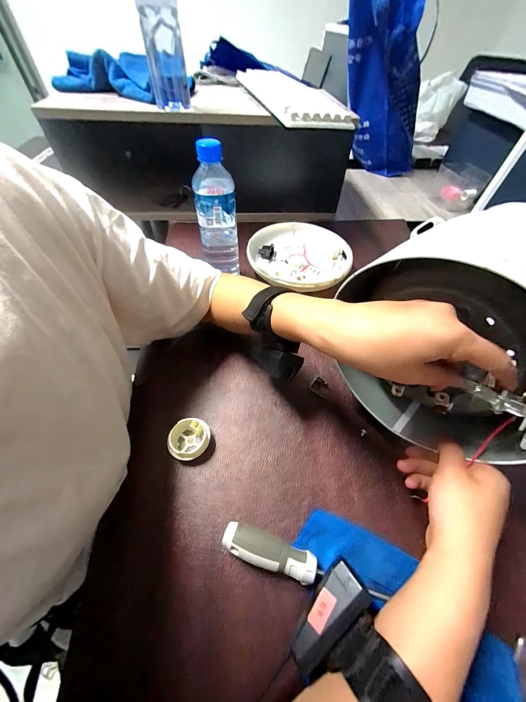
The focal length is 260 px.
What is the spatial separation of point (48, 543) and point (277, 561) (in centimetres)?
17.5

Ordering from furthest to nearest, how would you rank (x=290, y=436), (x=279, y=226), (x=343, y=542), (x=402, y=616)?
(x=279, y=226) → (x=290, y=436) → (x=343, y=542) → (x=402, y=616)

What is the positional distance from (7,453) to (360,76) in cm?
115.2

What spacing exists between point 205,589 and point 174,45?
30.19 inches

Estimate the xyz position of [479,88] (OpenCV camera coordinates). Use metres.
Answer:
(0.564, -0.683, 0.646)

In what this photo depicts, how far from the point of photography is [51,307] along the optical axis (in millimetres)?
199

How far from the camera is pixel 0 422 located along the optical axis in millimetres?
155

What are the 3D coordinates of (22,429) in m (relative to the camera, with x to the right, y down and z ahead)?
(-0.152, 0.049, 0.167)

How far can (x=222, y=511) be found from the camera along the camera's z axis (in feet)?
0.913

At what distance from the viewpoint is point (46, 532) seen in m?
0.174

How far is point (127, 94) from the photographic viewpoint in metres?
0.504

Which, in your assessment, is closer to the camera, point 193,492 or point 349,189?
point 193,492

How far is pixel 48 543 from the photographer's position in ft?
0.574

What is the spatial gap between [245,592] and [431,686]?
14.4 cm

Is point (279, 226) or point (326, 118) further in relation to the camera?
point (279, 226)

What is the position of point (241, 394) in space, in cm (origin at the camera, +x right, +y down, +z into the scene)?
(-2.9, 5.9, 35.7)

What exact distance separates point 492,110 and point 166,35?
756mm

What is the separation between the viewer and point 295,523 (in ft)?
0.896

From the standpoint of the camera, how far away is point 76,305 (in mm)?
220

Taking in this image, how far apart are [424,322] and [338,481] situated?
0.205m

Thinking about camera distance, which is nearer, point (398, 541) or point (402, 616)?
point (402, 616)

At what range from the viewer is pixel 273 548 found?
24.0 centimetres

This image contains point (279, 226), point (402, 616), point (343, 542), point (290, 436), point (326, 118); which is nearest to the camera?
point (402, 616)
